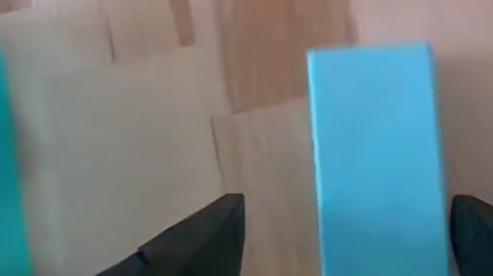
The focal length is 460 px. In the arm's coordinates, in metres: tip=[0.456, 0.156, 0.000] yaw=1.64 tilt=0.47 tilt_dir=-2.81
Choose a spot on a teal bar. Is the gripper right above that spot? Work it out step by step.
Teal bar: pixel (381, 175)
Where the gripper would land: (356, 218)
Gap right in the picture ≈ 0.006 m
Gap up in the picture ≈ 0.010 m
Picture right, in the arm's axes = (cos(yaw), sin(yaw)) = (cos(1.64), sin(1.64)) = (-0.069, 0.998)
Picture up, in the arm's axes = (-sin(yaw), cos(yaw)) = (-0.998, -0.069)
Move = gap right × picture right + gap up × picture up = 0.006 × (-0.069, 0.998) + 0.010 × (-0.998, -0.069) = (-0.010, 0.005) m
New position = tip + move = (0.456, 0.156) + (-0.010, 0.005) = (0.446, 0.161) m
Distance to move = √((-0.010)² + 0.005²) = 0.011 m
Lined up (within 0.02 m)? 0.011 < 0.02, so yes
